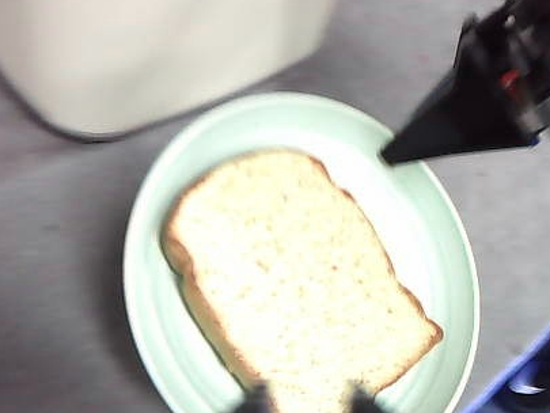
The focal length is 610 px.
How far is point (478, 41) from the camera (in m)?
0.300
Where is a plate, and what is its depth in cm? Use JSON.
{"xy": [405, 203], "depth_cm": 36.6}
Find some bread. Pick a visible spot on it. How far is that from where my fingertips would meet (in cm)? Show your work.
Where the fingertips would meet: at (308, 400), depth: about 13.3 cm
Bread: at (291, 288), depth: about 31.2 cm
Forward = object depth - fingertip depth = 31.2 - 13.3 = 17.9 cm
Right of the fingertips: about -0.9 cm
Down from the fingertips: about -2.0 cm
Straight-line distance = sqrt(forward^2 + right^2 + down^2) = sqrt(17.9^2 + (-0.9)^2 + (-2.0)^2) = 18.0 cm
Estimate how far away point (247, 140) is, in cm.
33.9
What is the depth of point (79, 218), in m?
0.392
